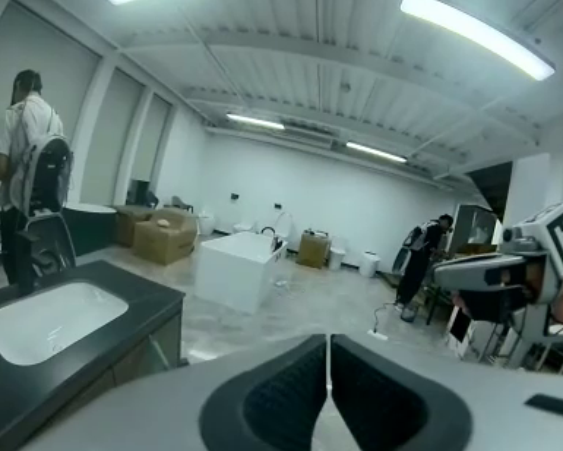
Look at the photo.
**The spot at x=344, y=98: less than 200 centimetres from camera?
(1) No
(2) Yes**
(1)

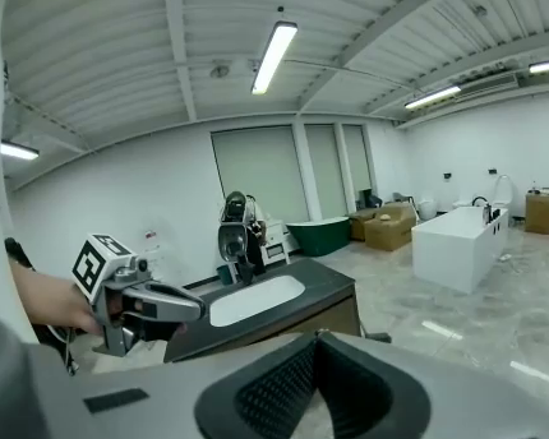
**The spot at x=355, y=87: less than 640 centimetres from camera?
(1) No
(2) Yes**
(2)

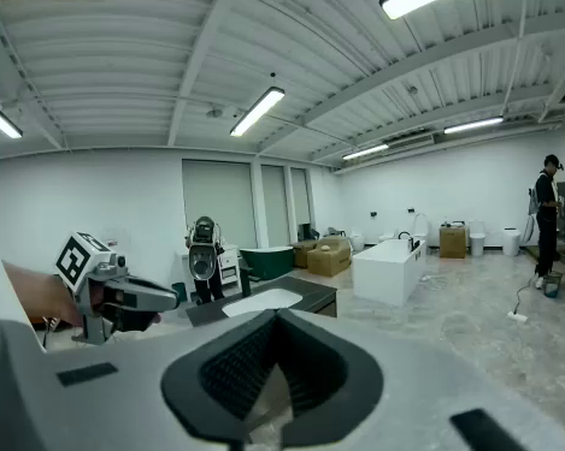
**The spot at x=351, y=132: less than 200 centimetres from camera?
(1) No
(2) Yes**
(1)

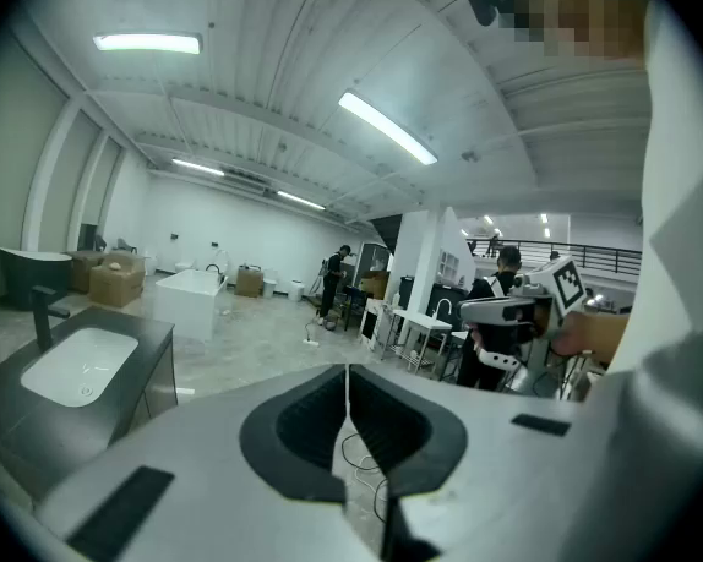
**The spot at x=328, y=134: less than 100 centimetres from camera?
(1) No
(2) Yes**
(1)

